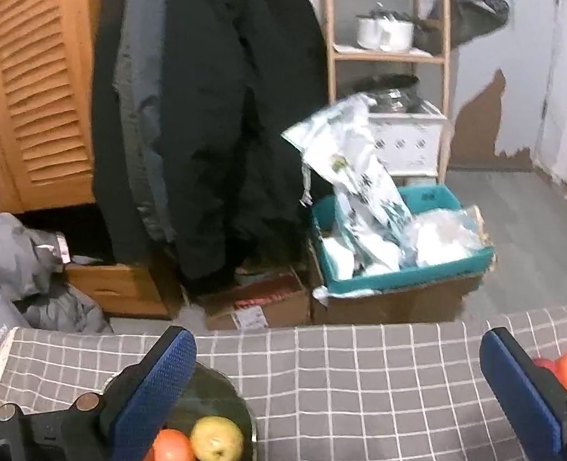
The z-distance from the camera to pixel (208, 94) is 553 mm.
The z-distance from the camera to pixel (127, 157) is 607 mm.
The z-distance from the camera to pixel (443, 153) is 801 mm.
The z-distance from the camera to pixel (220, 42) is 535 mm.
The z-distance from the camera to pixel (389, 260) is 654 mm.
